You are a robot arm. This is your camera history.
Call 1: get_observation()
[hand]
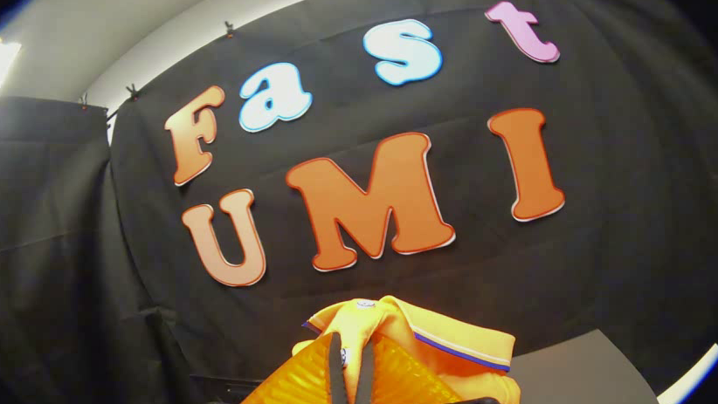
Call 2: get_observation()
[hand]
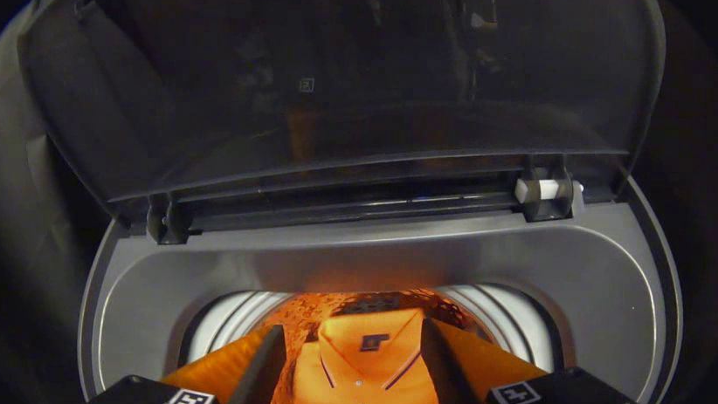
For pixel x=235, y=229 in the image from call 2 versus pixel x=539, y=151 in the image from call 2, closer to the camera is pixel x=539, y=151 in the image from call 2.
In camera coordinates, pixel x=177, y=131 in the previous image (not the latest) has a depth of 32.4 in.
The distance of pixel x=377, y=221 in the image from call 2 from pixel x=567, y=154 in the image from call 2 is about 5.3 in.
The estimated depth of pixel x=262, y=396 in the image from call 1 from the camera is 2.8 in.
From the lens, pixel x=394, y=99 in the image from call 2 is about 5.2 in away.
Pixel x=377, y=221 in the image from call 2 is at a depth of 6.8 in.
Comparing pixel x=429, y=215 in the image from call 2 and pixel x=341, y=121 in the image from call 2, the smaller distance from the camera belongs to pixel x=341, y=121 in the image from call 2.
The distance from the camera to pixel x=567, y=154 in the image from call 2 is 5.5 in.
